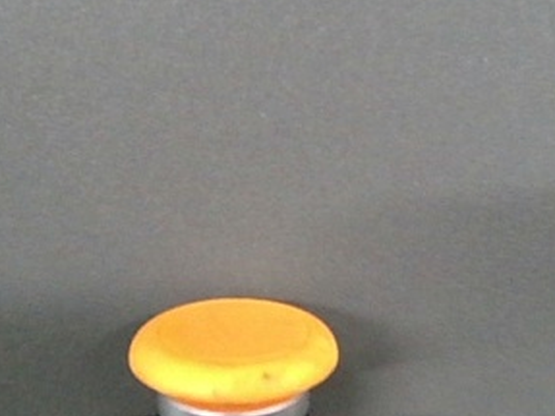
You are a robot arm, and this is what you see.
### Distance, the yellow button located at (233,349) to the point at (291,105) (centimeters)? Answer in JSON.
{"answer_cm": 5.1}

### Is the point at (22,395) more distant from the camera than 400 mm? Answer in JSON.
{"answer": false}

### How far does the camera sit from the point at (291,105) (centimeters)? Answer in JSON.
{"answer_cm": 15.4}

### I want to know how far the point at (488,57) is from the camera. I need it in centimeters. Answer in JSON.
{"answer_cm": 15.2}

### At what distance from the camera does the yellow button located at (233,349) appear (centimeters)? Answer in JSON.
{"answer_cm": 14.1}

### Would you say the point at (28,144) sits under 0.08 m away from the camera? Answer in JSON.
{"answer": false}

